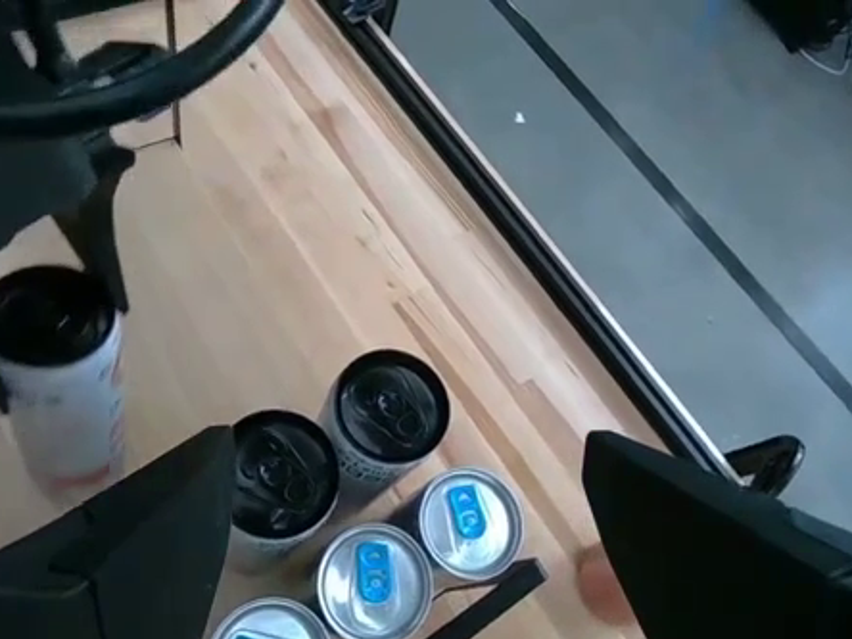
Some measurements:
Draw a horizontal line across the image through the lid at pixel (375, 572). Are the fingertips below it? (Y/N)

N

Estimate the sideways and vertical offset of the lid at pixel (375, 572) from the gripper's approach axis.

left by 7 mm and down by 133 mm

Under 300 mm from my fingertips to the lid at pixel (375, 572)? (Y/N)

Y

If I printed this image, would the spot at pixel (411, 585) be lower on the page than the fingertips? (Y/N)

Y

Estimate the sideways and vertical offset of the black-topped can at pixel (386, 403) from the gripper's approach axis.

left by 2 mm and down by 70 mm

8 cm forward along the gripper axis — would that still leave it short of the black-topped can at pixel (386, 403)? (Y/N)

Y

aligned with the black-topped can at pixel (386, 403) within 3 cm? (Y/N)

N

